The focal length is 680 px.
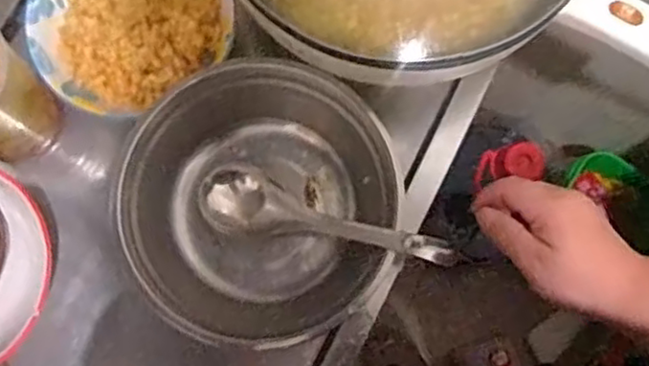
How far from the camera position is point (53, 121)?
0.602m

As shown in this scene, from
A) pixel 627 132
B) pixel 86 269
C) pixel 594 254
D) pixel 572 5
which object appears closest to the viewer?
pixel 594 254

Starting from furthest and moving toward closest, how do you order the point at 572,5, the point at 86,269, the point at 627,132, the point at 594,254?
the point at 627,132
the point at 86,269
the point at 572,5
the point at 594,254

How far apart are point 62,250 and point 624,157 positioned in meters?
0.937

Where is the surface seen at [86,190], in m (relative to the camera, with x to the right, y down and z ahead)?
(-0.221, 0.007, 0.632)

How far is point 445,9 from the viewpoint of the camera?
0.558m

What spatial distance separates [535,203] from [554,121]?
0.787 meters

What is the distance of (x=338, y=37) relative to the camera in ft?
1.817

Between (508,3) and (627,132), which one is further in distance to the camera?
(627,132)

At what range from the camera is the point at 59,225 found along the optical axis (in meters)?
0.607

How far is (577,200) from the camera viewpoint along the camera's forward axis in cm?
46.3

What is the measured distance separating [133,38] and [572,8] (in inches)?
14.22

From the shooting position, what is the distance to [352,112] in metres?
0.559

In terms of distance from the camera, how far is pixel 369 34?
55.6 centimetres

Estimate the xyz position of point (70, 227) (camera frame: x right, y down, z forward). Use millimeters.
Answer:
(-229, 40, 611)

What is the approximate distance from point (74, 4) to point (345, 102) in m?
0.262

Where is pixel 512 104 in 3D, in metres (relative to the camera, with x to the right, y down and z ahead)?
(0.337, -0.140, 1.219)

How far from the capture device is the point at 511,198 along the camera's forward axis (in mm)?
477

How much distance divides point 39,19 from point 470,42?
1.213ft

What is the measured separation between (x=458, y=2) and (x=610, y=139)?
0.719 m

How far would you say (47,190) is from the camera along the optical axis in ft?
1.995

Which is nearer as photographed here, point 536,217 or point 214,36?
point 536,217

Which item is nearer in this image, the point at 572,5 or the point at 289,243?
the point at 572,5
